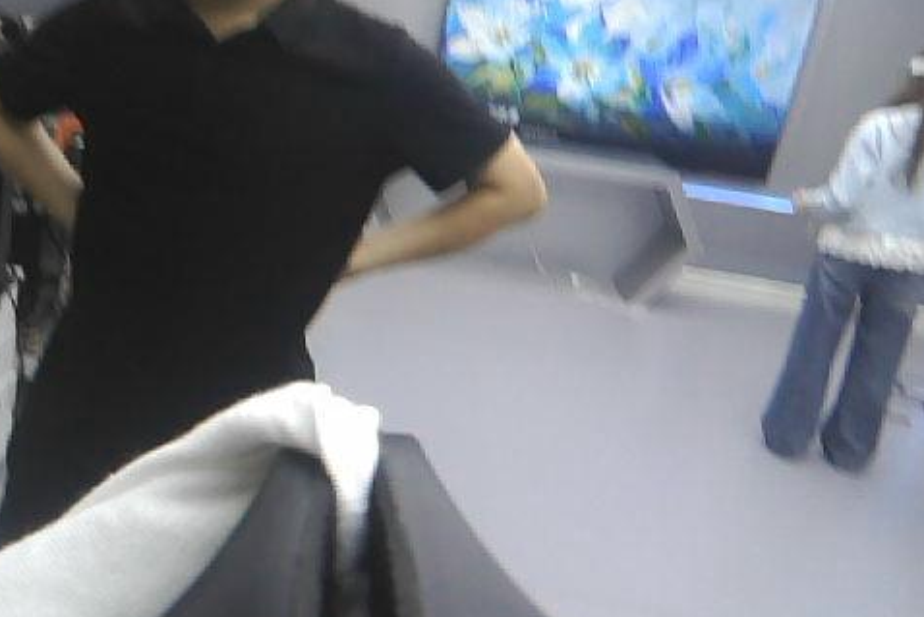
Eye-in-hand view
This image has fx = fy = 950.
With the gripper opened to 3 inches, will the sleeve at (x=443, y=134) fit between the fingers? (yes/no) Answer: no
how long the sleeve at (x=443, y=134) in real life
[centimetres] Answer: 12.8
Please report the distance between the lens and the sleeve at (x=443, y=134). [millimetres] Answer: 955
